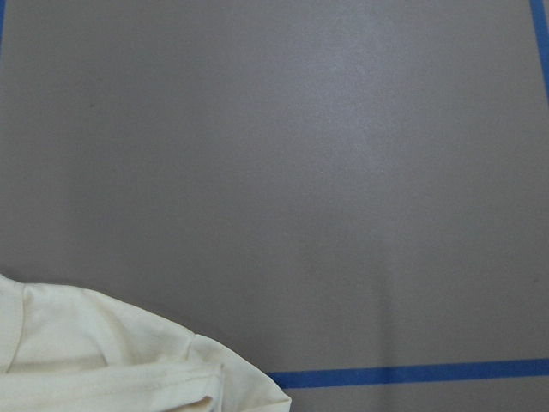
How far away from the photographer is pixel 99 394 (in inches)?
9.44

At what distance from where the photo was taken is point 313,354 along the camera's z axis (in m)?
0.246

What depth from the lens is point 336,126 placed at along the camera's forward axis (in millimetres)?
275

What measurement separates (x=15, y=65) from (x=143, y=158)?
121 millimetres

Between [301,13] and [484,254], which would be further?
[301,13]

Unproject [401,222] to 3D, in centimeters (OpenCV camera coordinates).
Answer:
(8.3, 1.2, 26.1)

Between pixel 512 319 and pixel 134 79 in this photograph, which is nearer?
pixel 512 319

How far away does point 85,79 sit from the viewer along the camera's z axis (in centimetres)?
28.4

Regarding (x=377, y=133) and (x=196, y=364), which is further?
(x=377, y=133)

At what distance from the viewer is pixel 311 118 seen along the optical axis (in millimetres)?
276

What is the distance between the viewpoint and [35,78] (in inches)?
11.20

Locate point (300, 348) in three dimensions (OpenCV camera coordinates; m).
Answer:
(0.016, 0.089, 0.246)

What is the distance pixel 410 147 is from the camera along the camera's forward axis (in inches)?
10.69

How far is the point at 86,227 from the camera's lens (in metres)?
0.263

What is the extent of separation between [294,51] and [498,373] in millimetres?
251

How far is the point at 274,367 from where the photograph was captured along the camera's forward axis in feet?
0.802

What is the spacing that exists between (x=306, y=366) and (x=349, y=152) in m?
0.142

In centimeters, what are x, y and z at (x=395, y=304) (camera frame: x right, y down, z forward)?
(7.6, 6.3, 25.1)

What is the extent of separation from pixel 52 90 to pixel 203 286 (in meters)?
0.177

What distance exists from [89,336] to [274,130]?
17.8 cm

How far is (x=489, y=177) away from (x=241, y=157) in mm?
168
